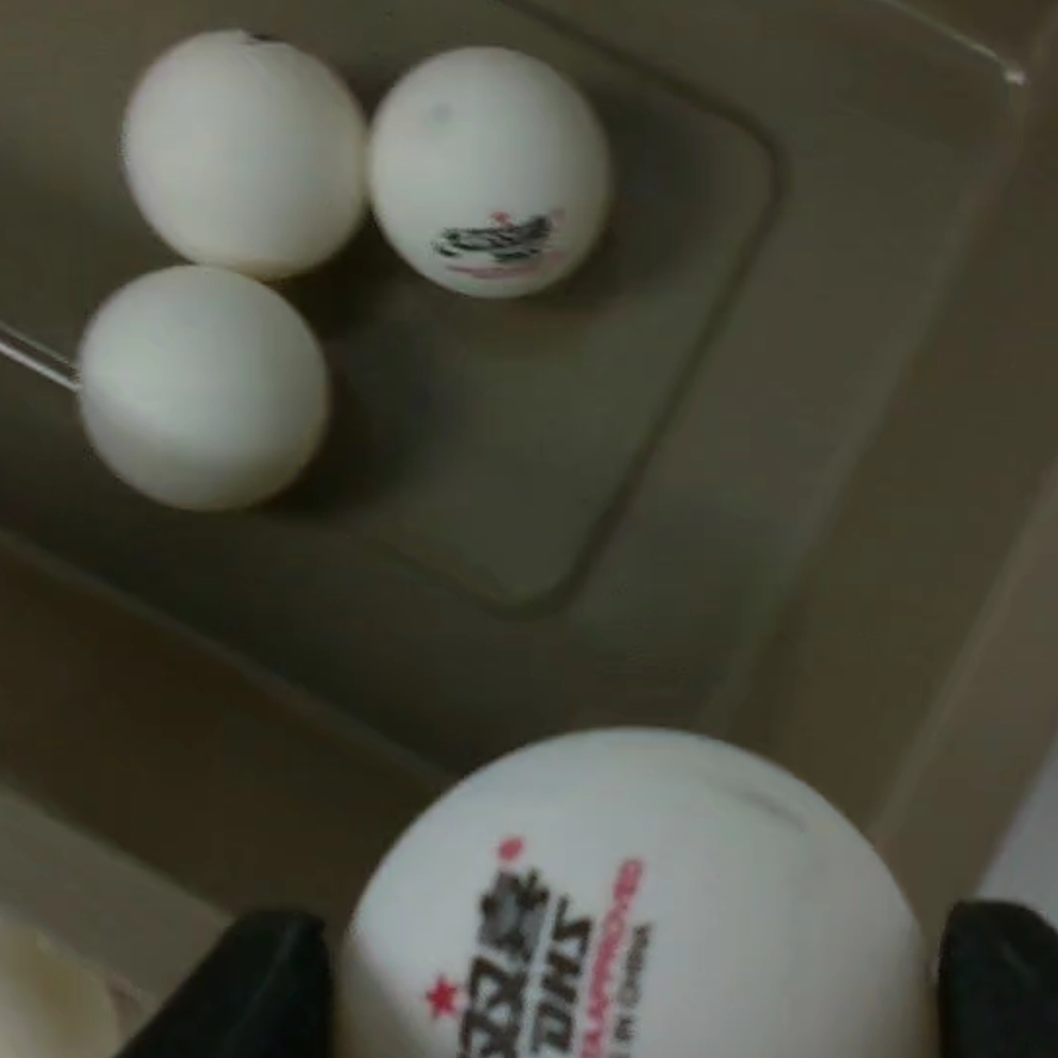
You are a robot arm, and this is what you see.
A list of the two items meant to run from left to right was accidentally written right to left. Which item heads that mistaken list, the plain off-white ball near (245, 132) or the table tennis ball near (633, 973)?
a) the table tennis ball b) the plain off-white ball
a
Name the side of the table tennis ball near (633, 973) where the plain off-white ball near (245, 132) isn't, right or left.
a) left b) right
b
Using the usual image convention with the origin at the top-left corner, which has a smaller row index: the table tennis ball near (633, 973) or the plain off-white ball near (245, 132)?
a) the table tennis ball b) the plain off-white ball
b
